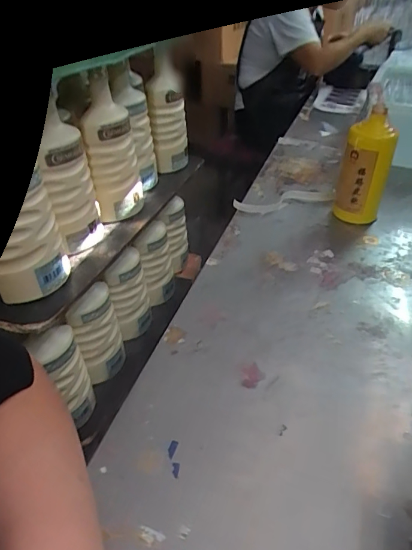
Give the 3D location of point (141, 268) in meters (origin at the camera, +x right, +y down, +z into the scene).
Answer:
(-0.124, -0.012, 0.836)

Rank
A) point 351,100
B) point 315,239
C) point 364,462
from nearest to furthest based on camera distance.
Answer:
point 364,462
point 315,239
point 351,100

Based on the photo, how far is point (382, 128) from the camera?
63.5cm

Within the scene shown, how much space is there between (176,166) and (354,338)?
1.555ft

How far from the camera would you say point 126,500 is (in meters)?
0.38

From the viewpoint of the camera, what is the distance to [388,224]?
31.97 inches

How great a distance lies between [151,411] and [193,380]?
64 millimetres

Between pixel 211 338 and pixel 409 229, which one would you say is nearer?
pixel 211 338

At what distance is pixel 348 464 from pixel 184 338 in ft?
0.76

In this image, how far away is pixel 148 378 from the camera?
0.49 m

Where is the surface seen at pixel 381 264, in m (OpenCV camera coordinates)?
(0.281, -0.017, 0.692)

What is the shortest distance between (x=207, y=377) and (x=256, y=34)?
0.89m

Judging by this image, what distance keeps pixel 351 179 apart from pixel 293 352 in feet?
1.19

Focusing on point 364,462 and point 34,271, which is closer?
point 364,462

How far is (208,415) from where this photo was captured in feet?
1.50

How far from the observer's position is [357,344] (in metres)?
0.55

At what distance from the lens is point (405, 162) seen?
3.333ft

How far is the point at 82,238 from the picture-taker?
0.64 meters

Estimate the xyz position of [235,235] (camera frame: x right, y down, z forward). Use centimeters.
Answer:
(5.0, -6.7, 73.0)

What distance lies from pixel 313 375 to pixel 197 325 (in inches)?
6.20

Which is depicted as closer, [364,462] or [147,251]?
[364,462]

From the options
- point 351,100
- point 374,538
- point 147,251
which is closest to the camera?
point 374,538

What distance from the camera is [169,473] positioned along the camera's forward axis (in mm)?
403
